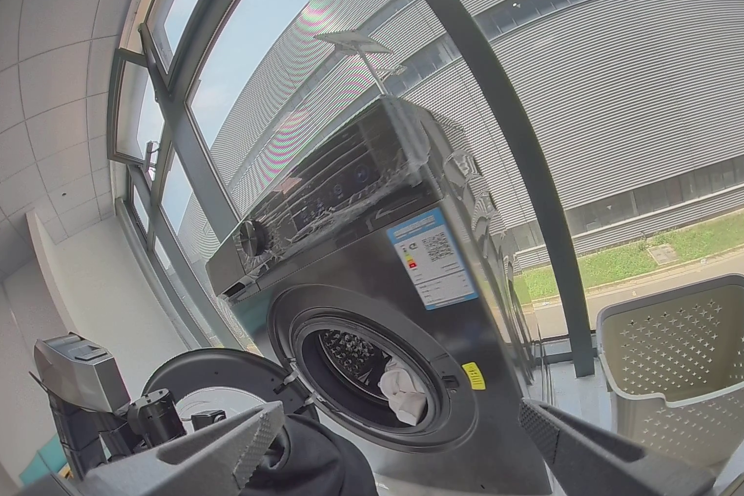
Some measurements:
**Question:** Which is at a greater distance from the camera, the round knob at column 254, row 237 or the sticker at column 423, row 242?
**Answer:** the round knob

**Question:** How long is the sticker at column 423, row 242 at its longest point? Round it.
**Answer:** roughly 11 cm

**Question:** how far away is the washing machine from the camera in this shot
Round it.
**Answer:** roughly 30 cm

